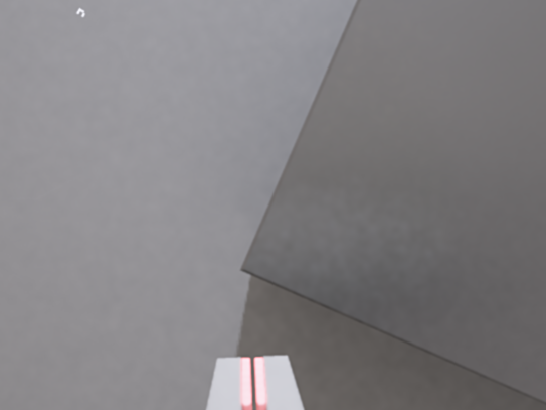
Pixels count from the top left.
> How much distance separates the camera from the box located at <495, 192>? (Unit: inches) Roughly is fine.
6
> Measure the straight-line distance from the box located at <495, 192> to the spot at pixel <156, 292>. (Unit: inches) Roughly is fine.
5
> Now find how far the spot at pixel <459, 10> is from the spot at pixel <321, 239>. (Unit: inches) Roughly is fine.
2
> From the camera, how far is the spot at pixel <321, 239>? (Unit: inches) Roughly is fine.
6
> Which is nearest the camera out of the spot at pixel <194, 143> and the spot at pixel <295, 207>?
spot at pixel <295, 207>
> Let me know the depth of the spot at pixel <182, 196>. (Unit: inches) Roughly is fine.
8
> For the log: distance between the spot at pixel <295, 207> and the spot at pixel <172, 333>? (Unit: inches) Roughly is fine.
3
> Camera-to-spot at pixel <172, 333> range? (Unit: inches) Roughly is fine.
8
